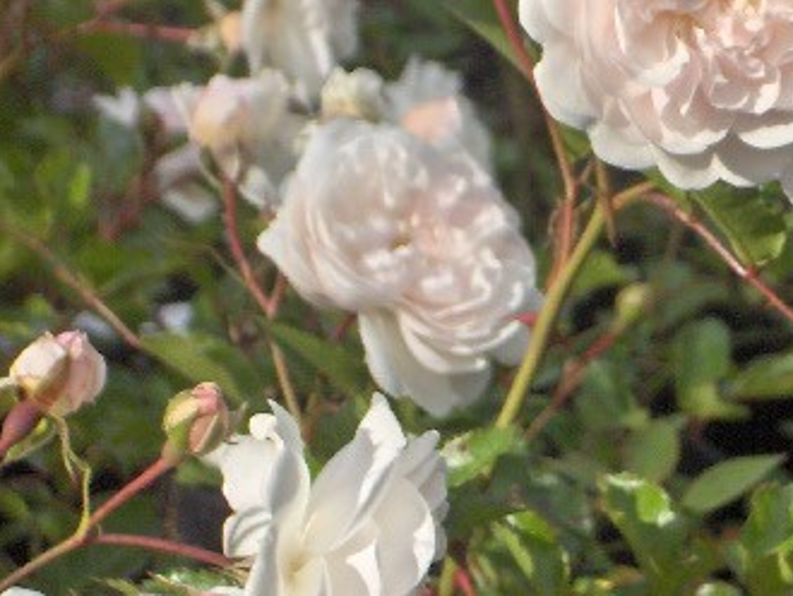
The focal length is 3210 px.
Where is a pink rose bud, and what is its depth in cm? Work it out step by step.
Pixel: (58, 373)
Endpoints: (10, 378), (104, 368)
Apparent size = √((104 - 10)² + (378 - 368)²) = 95 px
Actual size ≈ 1.6 cm
Distance from the camera = focal length · actual size / apparent size = 3210 · 1.6 / 95 = 54.1 cm
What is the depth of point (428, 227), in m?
0.640
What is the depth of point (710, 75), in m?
0.546
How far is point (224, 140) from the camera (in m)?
0.688
